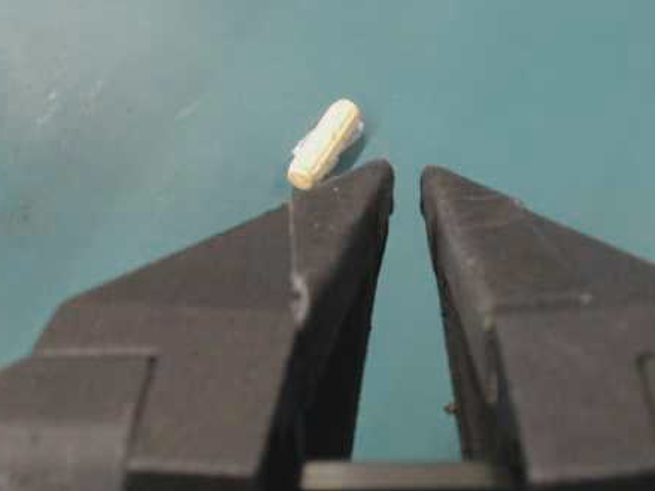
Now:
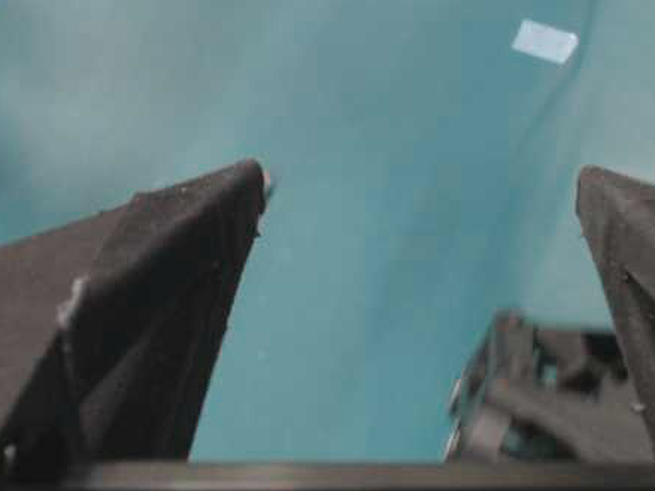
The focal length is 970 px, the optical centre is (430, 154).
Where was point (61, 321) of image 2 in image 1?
on the gripper
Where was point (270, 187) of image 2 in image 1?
[360, 136]
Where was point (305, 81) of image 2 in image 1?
out of view
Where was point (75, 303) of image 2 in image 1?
on the gripper
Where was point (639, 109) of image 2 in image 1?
out of view
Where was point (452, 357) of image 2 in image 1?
out of view
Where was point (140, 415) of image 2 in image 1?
on the gripper
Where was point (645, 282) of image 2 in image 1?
on the gripper
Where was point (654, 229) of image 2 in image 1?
on the gripper
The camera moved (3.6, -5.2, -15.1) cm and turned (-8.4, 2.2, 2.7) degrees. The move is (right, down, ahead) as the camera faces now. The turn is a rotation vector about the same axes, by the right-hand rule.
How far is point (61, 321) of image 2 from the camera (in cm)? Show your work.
In image 1: it moves with the camera, so can't triangulate
Depth by eye ≈ 8.9 cm
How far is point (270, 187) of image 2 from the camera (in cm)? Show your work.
In image 1: (360, 136)
Lens distortion: small
With the camera's turn undone = (360, 136) rotated by (8.4, -2.2, -2.7) degrees = (317, -4)
Shift in y = -4 - 187 = -191 px
Pixels from centre = -4 - 154 = -158 px
Depth = (focal length * move down - pixels from centre * move ahead) / shift = (970 * (-5.2) - (-158) * (-15.1)) / (-191) = (-5044 - 2385.8) / (-191) = -7429.8 / (-191) = 38.9 cm
